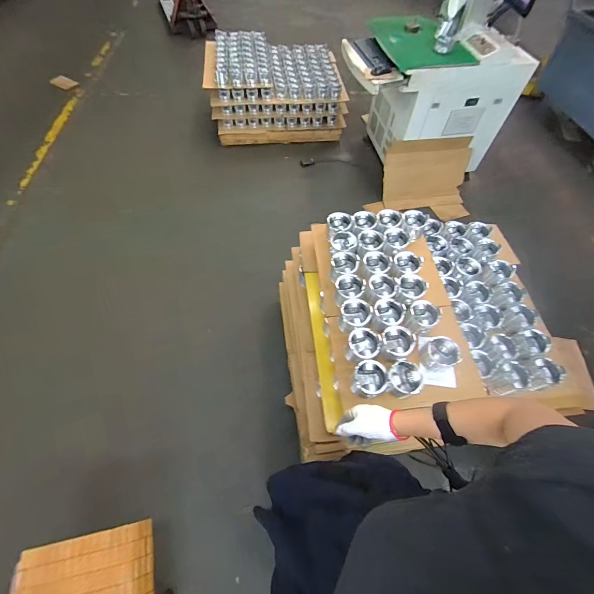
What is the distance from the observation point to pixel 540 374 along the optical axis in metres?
0.937

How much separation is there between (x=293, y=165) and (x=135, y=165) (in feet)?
3.910

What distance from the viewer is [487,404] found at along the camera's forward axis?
1.555ft

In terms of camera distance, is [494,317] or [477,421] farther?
[494,317]

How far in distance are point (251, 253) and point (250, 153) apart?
0.899 m

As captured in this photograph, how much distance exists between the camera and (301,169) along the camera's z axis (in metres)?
2.389

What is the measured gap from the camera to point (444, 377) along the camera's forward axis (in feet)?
2.999

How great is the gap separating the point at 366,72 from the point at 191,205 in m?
1.378

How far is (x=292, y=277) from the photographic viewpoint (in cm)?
133.4

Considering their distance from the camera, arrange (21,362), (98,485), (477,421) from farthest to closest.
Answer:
(98,485)
(21,362)
(477,421)

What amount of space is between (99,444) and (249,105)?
2.554m

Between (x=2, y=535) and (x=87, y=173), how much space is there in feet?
6.918

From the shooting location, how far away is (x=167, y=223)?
6.668 feet

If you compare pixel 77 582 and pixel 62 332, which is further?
pixel 62 332

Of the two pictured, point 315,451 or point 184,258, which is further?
point 184,258

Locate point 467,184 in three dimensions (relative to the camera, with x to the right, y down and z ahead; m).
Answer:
(1.379, -0.906, 2.372)

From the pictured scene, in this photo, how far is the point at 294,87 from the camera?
228.0 cm

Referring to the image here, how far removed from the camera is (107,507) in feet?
5.285

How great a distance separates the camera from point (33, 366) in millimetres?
1503

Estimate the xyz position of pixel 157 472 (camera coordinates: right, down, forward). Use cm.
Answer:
(-87.4, 109.3, 183.0)

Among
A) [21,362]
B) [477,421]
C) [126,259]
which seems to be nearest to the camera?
[477,421]

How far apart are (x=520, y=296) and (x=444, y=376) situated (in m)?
0.489

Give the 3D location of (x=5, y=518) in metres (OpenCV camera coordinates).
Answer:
(-1.278, 0.969, 1.285)
